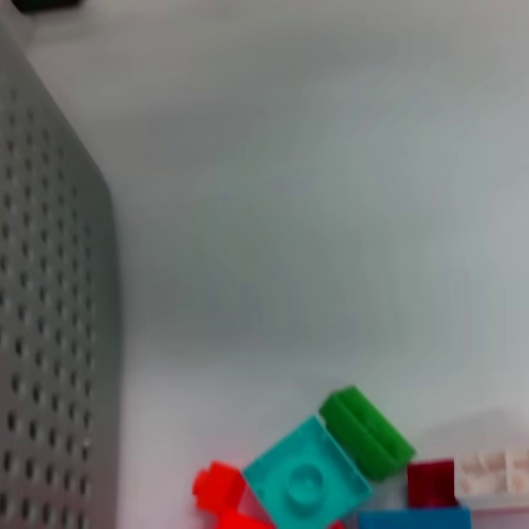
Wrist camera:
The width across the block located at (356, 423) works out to 1.7 cm.
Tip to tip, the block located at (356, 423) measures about 3.2 cm.
